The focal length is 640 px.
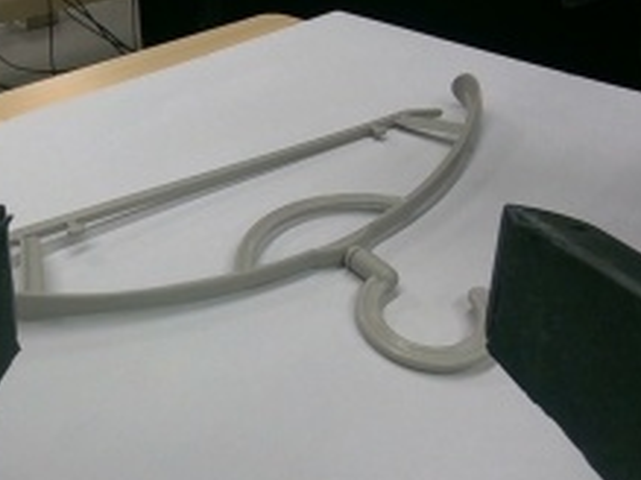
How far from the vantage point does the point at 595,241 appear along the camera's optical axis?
0.095 metres

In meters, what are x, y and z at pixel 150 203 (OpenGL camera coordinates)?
(-0.100, 0.021, -0.363)

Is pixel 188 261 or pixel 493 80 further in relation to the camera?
pixel 493 80

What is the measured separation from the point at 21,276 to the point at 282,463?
159 millimetres

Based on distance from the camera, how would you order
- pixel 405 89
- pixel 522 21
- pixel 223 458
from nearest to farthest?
pixel 223 458 → pixel 405 89 → pixel 522 21

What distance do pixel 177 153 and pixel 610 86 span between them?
35.8 cm

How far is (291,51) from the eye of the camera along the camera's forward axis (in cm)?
58.6

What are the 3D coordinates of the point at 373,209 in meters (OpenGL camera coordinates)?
(0.029, 0.019, -0.386)

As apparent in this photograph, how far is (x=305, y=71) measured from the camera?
0.550 m

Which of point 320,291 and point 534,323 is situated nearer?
point 534,323

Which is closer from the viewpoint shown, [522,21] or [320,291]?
[320,291]

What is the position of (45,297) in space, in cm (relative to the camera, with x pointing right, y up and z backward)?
(-12.8, -2.7, -28.1)

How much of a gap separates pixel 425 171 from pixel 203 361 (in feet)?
0.704

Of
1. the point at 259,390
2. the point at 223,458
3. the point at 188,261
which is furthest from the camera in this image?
the point at 188,261

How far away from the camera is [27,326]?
280 mm

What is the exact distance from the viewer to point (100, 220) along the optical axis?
1.140ft

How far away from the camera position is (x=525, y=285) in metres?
0.102

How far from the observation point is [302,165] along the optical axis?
1.387 ft

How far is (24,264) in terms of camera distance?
0.303 m

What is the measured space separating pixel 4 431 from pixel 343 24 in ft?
1.746

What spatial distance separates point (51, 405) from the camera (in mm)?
248

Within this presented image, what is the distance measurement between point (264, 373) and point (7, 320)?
0.192 m

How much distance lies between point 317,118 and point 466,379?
250mm
